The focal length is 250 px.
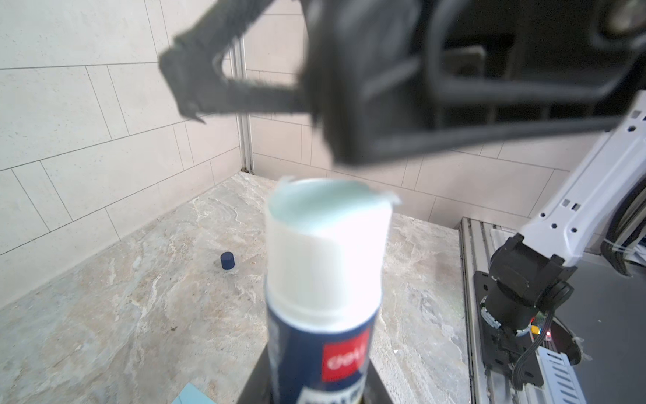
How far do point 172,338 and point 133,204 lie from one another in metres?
0.368

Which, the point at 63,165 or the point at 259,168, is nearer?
the point at 63,165

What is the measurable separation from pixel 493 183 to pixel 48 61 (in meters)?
0.951

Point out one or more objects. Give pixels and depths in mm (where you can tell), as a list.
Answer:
- uncapped blue-and-white glue stick (324,279)
- small dark blue cap (227,260): 483 mm

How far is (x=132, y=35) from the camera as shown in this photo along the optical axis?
504 mm

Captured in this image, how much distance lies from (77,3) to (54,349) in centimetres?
53.9

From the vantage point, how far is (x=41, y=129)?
16.10 inches

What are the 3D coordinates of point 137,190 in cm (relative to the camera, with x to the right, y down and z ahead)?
(-45.6, -2.7, 58.0)

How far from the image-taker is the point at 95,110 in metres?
0.475

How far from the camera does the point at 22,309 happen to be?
384 mm

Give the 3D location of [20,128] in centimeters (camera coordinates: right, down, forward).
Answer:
(-50.5, -11.6, 38.6)

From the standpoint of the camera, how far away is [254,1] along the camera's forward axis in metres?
0.076

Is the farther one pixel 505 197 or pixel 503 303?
pixel 505 197

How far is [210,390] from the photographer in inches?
12.40

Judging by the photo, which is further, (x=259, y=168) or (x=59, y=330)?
(x=259, y=168)

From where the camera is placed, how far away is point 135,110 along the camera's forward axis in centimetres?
54.0

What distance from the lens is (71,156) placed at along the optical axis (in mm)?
452

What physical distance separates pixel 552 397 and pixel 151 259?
710 mm
